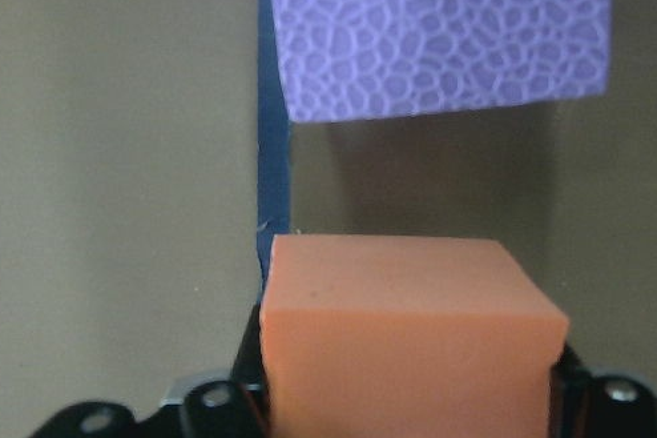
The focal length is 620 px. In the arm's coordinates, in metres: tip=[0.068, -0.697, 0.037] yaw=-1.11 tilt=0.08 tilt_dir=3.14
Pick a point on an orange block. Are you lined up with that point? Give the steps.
Orange block: pixel (411, 349)
Going straight down, the gripper lands at: (397, 332)
Error right in the image ~ 0.003 m
Error up in the image ~ 0.014 m (measured parallel to the ground, though from here the point appears below the landing spot)
Image right, in the arm's axes = (cos(yaw), sin(yaw)) = (cos(-1.11), sin(-1.11)) = (0.445, -0.896)
Image up, in the arm's axes = (-sin(yaw), cos(yaw)) = (0.896, 0.445)
Move = error right * image right + error up * image up = 0.003 * (0.445, -0.896) + 0.014 * (0.896, 0.445) = (0.014, 0.004) m
Goal = tip + move = (0.068, -0.697) + (0.014, 0.004) = (0.082, -0.693) m
Distance to move = sqrt(0.014**2 + 0.004**2) = 0.015 m
Lined up (within 0.02 m)? 0.015 < 0.02, so yes
